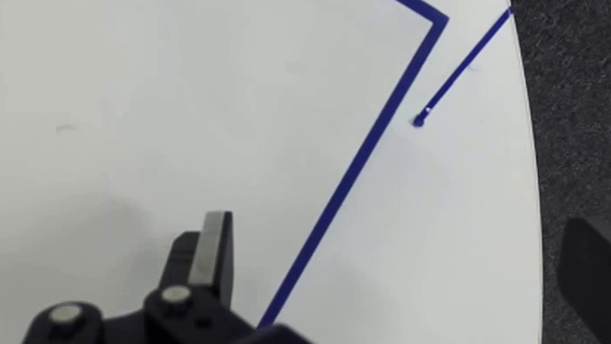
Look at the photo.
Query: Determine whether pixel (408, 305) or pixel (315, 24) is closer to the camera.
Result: Pixel (315, 24).
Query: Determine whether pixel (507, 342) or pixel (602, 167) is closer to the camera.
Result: Pixel (507, 342).
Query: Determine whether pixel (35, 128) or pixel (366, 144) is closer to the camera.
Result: Pixel (35, 128).
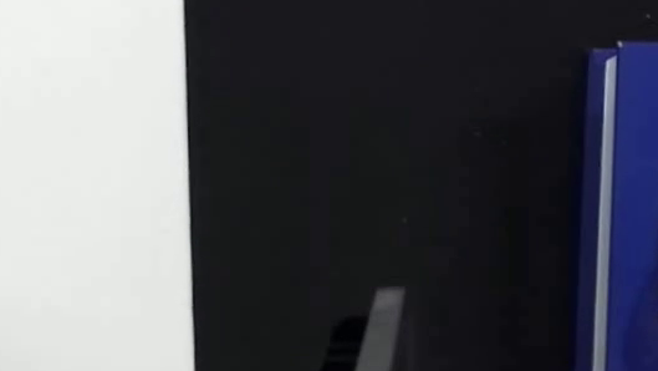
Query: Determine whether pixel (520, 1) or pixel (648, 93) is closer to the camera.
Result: Pixel (648, 93).
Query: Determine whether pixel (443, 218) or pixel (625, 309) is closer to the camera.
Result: Pixel (625, 309).
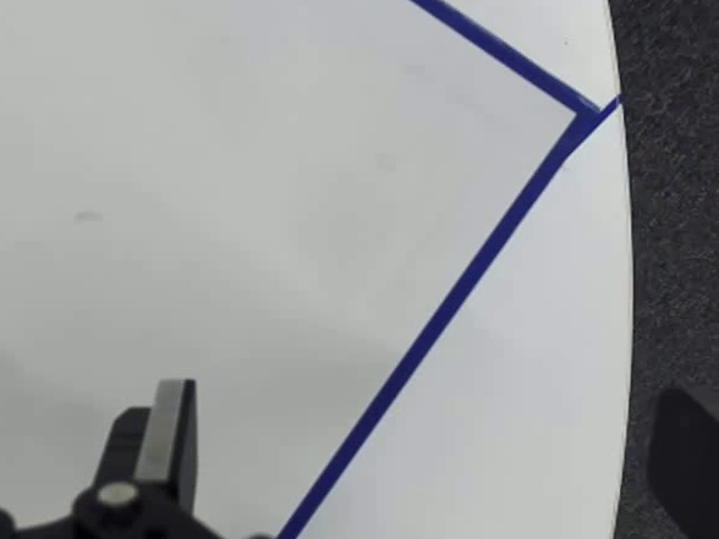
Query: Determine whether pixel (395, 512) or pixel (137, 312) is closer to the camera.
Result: Pixel (137, 312).
